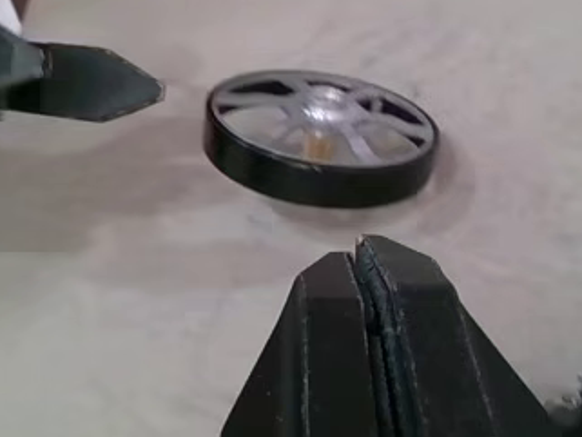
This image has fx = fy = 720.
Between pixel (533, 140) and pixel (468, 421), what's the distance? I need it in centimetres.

My estimate is 22 cm.

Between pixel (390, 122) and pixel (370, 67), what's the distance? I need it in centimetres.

My estimate is 7 cm.

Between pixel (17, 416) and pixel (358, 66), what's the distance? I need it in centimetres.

My estimate is 21 cm.

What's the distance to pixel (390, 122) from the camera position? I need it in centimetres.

27 cm from the camera.

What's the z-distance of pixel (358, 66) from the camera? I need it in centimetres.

Depth: 33 cm.

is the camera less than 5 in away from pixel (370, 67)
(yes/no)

No

